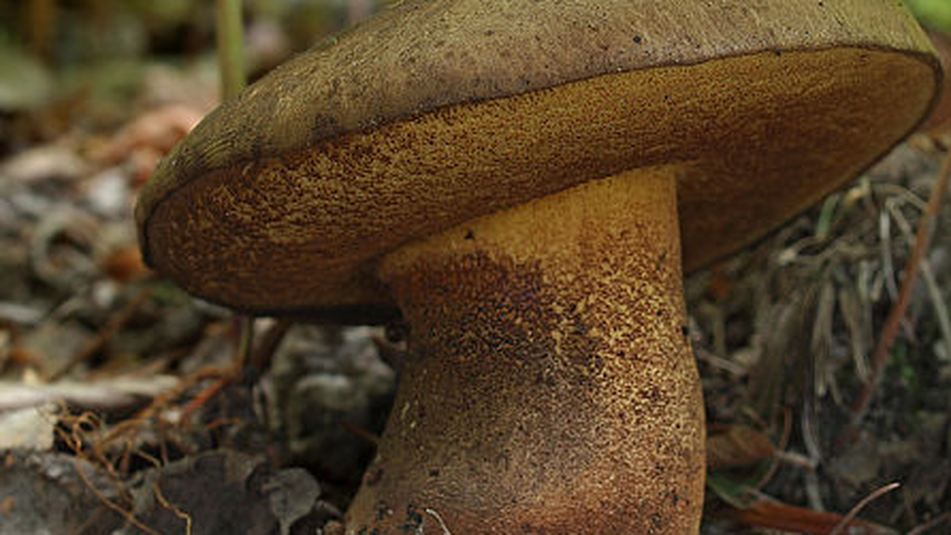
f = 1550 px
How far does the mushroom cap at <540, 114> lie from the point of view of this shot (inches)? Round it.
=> 7 in
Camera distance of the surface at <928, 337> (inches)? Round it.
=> 10 in
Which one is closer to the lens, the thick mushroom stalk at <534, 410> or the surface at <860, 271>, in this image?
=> the thick mushroom stalk at <534, 410>
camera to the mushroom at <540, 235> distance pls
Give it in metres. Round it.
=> 0.21 m
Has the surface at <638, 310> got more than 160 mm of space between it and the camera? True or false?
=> true
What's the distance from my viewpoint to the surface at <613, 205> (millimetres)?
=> 210 mm
